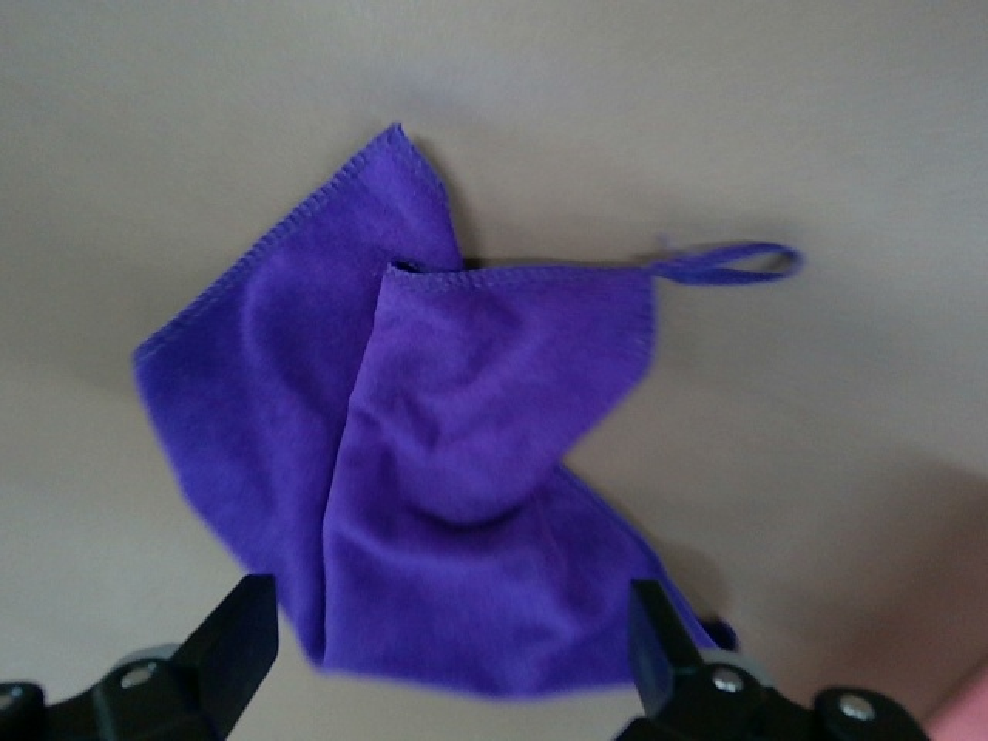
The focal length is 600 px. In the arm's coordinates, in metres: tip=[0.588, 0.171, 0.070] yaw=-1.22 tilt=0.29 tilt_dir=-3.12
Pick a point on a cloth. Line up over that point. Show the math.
Cloth: pixel (446, 463)
Where the gripper would land: (482, 471)
Error right in the picture ≈ -0.013 m
Error up in the picture ≈ 0.003 m
Picture right, in the arm's axes = (cos(yaw), sin(yaw)) = (cos(-1.22), sin(-1.22)) = (0.344, -0.939)
Picture up, in the arm's axes = (-sin(yaw), cos(yaw)) = (0.939, 0.344)
Move = error right × picture right + error up × picture up = -0.013 × (0.344, -0.939) + 0.003 × (0.939, 0.344) = (-0.002, 0.013) m
New position = tip + move = (0.588, 0.171) + (-0.002, 0.013) = (0.586, 0.184) m
Distance to move = √((-0.002)² + 0.013²) = 0.013 m
Lined up before the move (within 0.02 m)? 0.013 < 0.02, so yes
